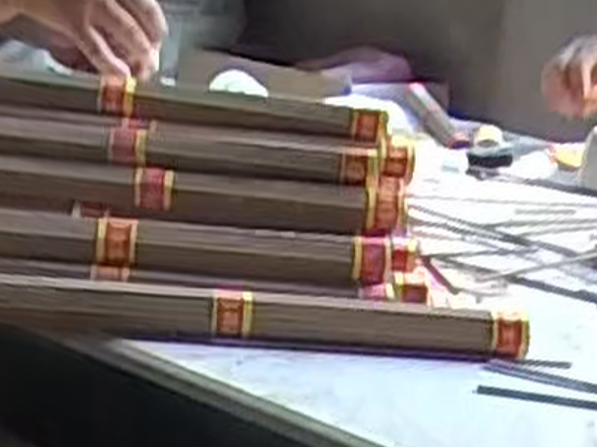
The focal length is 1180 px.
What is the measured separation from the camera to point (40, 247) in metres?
0.651

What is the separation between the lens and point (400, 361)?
2.028 ft

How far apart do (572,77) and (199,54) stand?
1.613m

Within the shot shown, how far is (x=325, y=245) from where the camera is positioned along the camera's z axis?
66.6 cm

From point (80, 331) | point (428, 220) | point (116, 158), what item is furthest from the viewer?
point (428, 220)

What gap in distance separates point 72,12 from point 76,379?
0.478 m

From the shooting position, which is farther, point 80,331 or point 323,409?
point 80,331

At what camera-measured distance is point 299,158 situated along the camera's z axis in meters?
0.708

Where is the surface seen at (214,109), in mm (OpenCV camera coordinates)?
(-52, -71, 740)

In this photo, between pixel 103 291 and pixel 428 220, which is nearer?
pixel 103 291

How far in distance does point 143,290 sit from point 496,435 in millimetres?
205

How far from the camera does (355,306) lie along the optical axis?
0.640m

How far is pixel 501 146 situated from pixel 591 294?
0.381 m

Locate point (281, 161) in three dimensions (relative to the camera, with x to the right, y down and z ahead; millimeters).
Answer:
(-10, -37, 706)

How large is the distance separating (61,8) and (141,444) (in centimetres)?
50.6

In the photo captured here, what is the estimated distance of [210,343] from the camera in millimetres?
611

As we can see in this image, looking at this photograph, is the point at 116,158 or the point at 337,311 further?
the point at 116,158

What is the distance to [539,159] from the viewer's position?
1152 mm

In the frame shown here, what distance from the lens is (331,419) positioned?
544mm

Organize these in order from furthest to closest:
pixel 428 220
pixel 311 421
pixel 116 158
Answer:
1. pixel 428 220
2. pixel 116 158
3. pixel 311 421

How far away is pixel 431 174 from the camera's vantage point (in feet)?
3.400

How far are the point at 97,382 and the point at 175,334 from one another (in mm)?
47

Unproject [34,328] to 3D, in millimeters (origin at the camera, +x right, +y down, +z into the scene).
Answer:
(-138, 55, 621)
